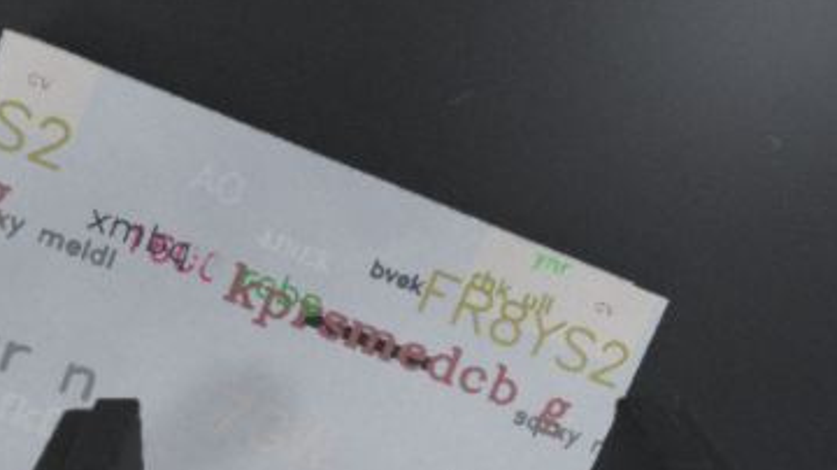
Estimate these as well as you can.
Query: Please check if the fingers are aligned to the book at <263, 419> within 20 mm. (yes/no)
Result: no
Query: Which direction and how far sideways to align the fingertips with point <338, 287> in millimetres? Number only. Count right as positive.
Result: -3
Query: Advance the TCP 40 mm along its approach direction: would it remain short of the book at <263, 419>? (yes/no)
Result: yes
